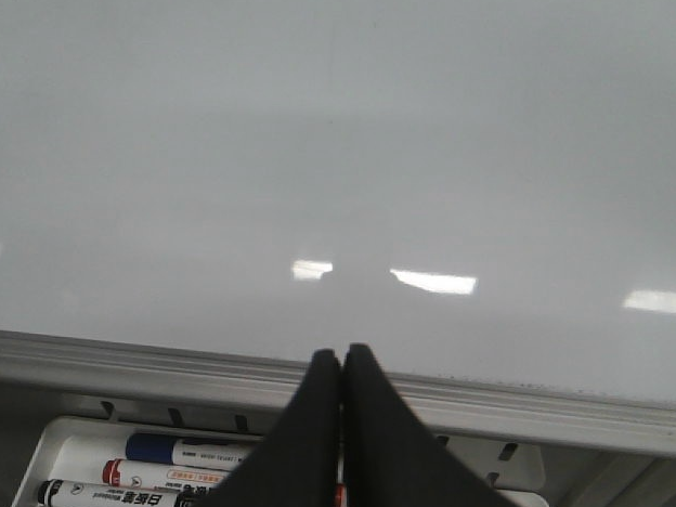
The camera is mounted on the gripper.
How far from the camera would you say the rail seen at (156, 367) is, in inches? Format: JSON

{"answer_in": 8.0}

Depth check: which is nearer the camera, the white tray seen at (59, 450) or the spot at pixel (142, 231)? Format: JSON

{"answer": "spot at pixel (142, 231)"}

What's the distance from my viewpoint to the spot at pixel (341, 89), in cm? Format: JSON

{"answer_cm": 21.9}

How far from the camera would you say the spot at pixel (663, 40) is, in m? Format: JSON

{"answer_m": 0.221}

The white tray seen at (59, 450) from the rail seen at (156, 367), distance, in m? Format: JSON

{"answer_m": 0.188}

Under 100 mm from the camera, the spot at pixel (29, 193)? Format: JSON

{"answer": false}

